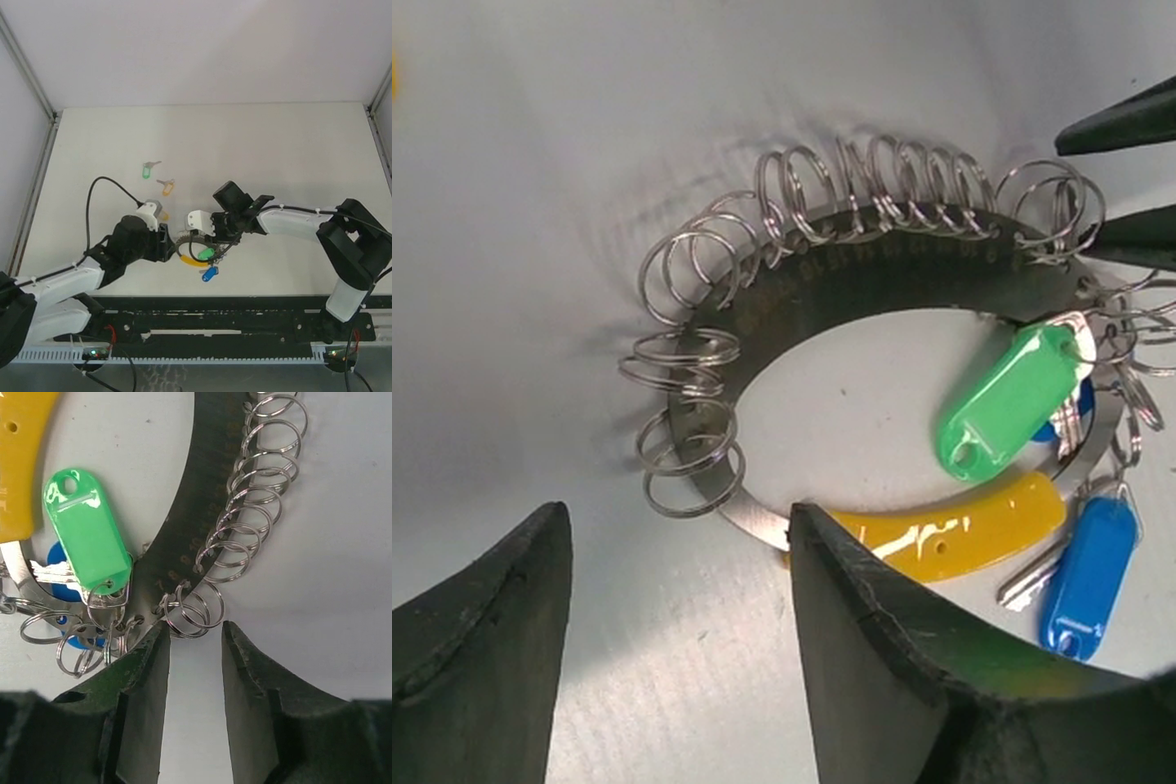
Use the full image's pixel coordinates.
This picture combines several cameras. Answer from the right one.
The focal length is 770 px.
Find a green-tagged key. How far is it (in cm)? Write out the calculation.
Position in the image: (1005, 400)
Edges: (947, 472), (1079, 324)
Span in the image = √((1079 - 947)² + (472 - 324)²) = 198 px
Actual span ≈ 5.3 cm
Distance = focal length · actual span / span in the image = 770 · 5.3 / 198 = 20.6 cm
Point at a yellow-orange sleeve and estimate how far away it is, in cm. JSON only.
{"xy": [952, 533], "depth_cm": 19.3}
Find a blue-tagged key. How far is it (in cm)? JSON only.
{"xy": [1089, 573], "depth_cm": 21.0}
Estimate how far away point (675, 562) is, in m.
0.173
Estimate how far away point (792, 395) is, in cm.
18.2
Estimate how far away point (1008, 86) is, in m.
0.203
